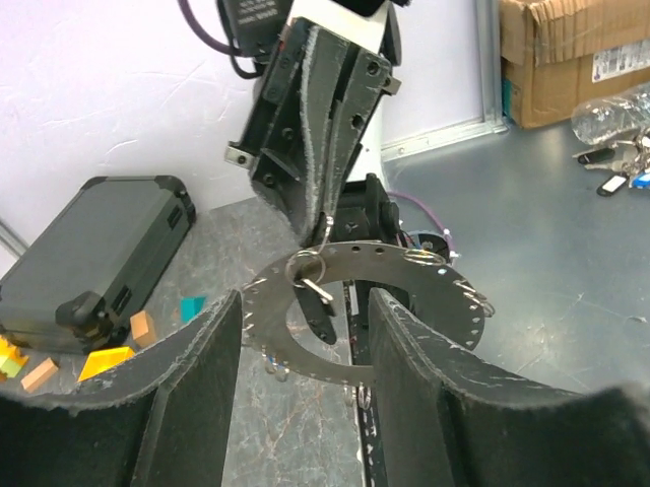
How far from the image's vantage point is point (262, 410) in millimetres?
511

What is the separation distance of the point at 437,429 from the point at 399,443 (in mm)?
33

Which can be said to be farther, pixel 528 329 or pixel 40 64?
pixel 40 64

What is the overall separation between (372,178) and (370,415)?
0.266 m

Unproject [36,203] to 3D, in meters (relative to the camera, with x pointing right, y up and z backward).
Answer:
(-0.600, 0.083, -0.884)

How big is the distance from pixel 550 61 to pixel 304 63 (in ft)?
1.797

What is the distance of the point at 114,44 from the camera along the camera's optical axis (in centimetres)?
68.8

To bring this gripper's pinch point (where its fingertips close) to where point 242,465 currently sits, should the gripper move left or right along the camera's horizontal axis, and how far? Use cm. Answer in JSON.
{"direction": "left", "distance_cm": 8.3}

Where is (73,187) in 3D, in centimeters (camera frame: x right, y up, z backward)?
(-50.7, 11.3, -86.3)

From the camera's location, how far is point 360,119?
0.251 metres

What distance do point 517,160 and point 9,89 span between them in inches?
33.56

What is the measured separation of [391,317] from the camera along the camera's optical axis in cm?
11.7

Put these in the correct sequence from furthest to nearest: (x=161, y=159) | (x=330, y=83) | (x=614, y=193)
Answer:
1. (x=161, y=159)
2. (x=614, y=193)
3. (x=330, y=83)

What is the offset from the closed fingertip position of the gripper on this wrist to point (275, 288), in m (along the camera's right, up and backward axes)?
(-0.017, -0.003, -0.069)

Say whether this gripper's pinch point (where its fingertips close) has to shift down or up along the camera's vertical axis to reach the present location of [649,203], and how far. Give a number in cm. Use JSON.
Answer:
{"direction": "up", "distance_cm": 6.9}

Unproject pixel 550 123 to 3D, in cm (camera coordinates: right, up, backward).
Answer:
(37.2, 19.8, -73.4)

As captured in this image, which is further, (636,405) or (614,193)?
(614,193)

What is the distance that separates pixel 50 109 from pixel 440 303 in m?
0.804

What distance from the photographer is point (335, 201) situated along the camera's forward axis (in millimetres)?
225

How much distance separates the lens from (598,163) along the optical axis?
0.635 meters

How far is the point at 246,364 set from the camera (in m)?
0.565

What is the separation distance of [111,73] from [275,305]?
678 mm

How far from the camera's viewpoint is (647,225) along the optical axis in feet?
1.773

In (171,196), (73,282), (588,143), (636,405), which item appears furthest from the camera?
(171,196)

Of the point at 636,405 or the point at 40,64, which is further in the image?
the point at 40,64

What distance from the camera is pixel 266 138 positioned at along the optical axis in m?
0.260

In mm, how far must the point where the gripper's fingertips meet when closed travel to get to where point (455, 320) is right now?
109
